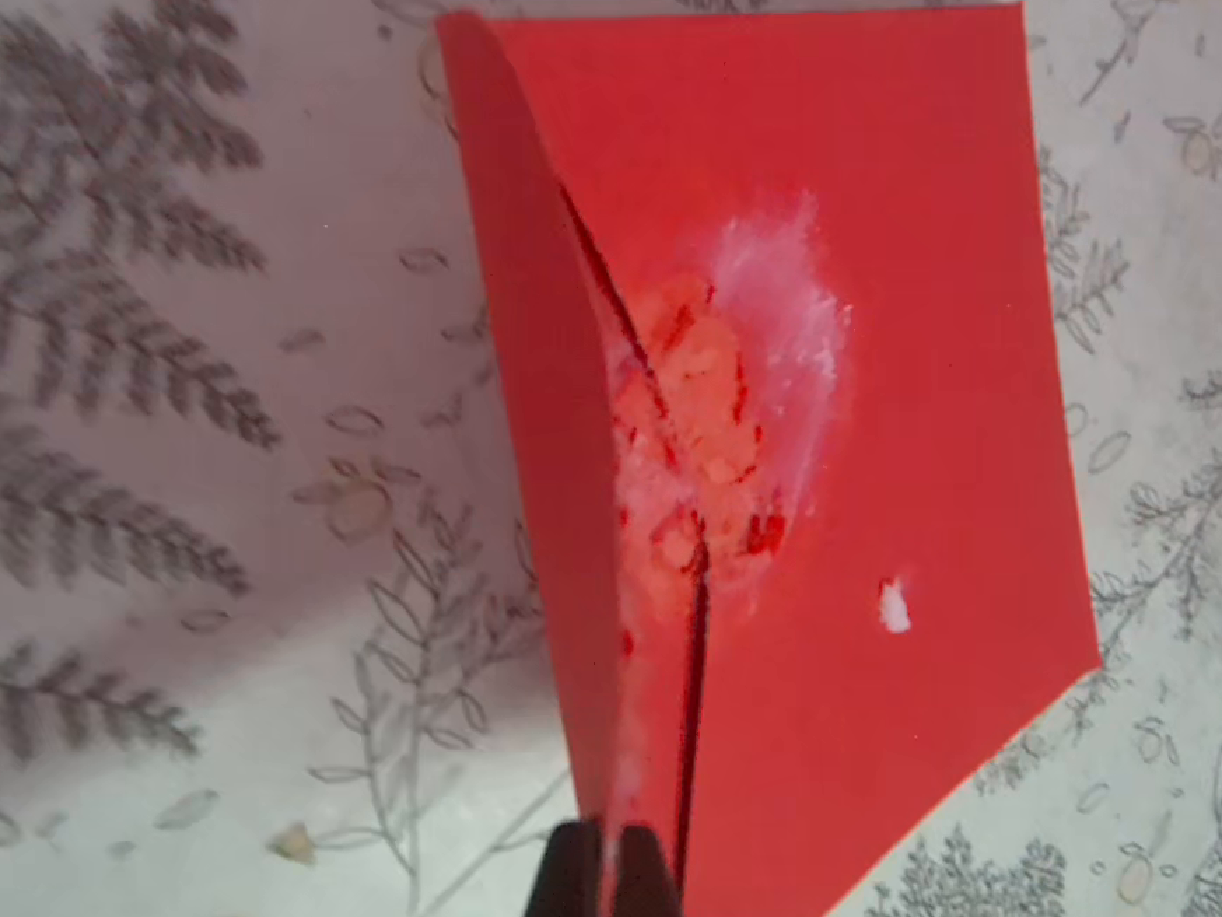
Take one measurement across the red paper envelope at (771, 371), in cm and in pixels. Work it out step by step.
True size ≈ 13.1 cm
Edge pixels: (729, 19), (836, 900)
Size in the image = √((836 - 729)² + (900 - 19)²) = 887 px
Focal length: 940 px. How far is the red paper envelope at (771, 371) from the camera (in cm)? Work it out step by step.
Distance from the camera = focal length · true size / size in the image = 940 · 13.1 / 887 = 13.9 cm
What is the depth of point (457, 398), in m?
0.127
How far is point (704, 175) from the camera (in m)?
0.127
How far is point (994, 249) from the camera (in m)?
0.156
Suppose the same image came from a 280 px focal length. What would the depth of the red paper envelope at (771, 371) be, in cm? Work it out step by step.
Distance from the camera = focal length · true size / size in the image = 280 · 13.1 / 887 = 4.1 cm
